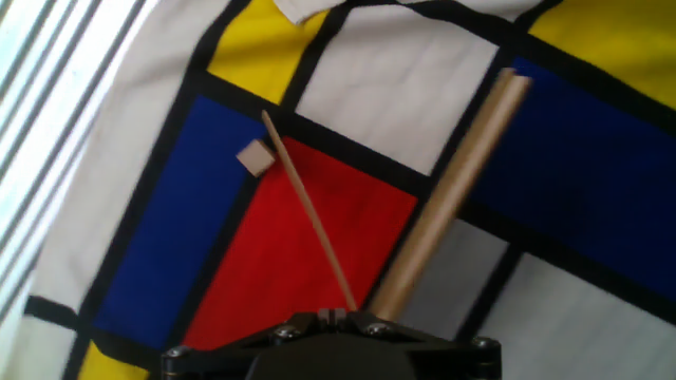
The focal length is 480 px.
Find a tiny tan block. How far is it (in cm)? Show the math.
Pixel: (257, 157)
Opposite edges: (246, 147), (267, 168)
Size in the image = √((267 - 246)² + (168 - 147)²) = 30 px
Actual size ≈ 3.1 cm
Distance = focal length · actual size / size in the image = 480 · 3.1 / 30 = 49.6 cm
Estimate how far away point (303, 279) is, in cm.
55.1
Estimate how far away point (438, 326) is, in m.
0.56
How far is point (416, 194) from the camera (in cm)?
53.6
